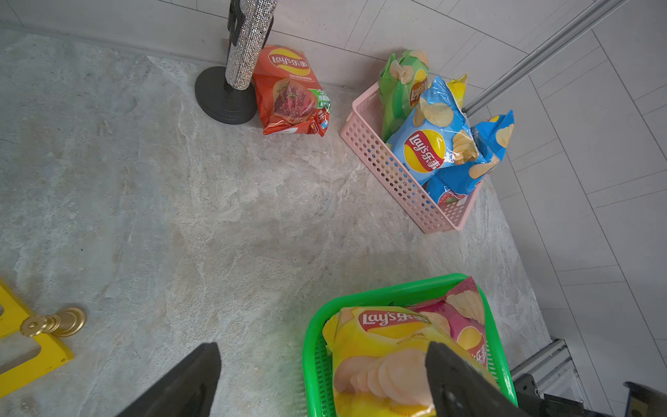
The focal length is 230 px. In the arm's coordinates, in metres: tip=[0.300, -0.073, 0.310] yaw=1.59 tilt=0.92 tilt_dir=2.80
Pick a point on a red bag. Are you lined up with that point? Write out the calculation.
Red bag: at (293, 100)
Going straight down, the gripper lands at: (242, 324)
Error right in the picture ≈ 0.032 m
Error up in the picture ≈ 0.333 m
Picture right, in the arm's axes = (cos(yaw), sin(yaw)) = (cos(1.59), sin(1.59)) = (-0.019, 1.000)
Picture up, in the arm's axes = (-sin(yaw), cos(yaw)) = (-1.000, -0.019)
Move = error right * picture right + error up * picture up = 0.032 * (-0.019, 1.000) + 0.333 * (-1.000, -0.019) = (-0.334, 0.026) m
Target = tip + move = (0.300, -0.073) + (-0.334, 0.026) = (-0.034, -0.047) m
Length of the move = sqrt((-0.334)^2 + 0.026^2) = 0.335 m
Lined up (within 0.02 m)? 0.335 >= 0.02, so no
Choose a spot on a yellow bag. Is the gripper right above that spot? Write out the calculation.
Yellow bag: at (378, 339)
Going straight down, the gripper lands at: (242, 324)
Error right in the picture ≈ 0.118 m
Error up in the picture ≈ -0.011 m
Picture right, in the arm's axes = (cos(yaw), sin(yaw)) = (cos(1.59), sin(1.59)) = (-0.019, 1.000)
Picture up, in the arm's axes = (-sin(yaw), cos(yaw)) = (-1.000, -0.019)
Move = error right * picture right + error up * picture up = 0.118 * (-0.019, 1.000) + (-0.011) * (-1.000, -0.019) = (0.009, 0.118) m
Target = tip + move = (0.300, -0.073) + (0.009, 0.118) = (0.309, 0.045) m
Length of the move = sqrt(0.009^2 + 0.118^2) = 0.118 m
Lined up (within 0.02 m)? 0.118 >= 0.02, so no
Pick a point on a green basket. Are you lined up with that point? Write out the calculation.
Green basket: at (411, 293)
Going straight down, the gripper lands at: (242, 324)
Error right in the picture ≈ 0.248 m
Error up in the picture ≈ 0.041 m
Picture right, in the arm's axes = (cos(yaw), sin(yaw)) = (cos(1.59), sin(1.59)) = (-0.019, 1.000)
Picture up, in the arm's axes = (-sin(yaw), cos(yaw)) = (-1.000, -0.019)
Move = error right * picture right + error up * picture up = 0.248 * (-0.019, 1.000) + 0.041 * (-1.000, -0.019) = (-0.046, 0.247) m
Target = tip + move = (0.300, -0.073) + (-0.046, 0.247) = (0.254, 0.174) m
Length of the move = sqrt((-0.046)^2 + 0.247^2) = 0.251 m
Lined up (within 0.02 m)? 0.251 >= 0.02, so no
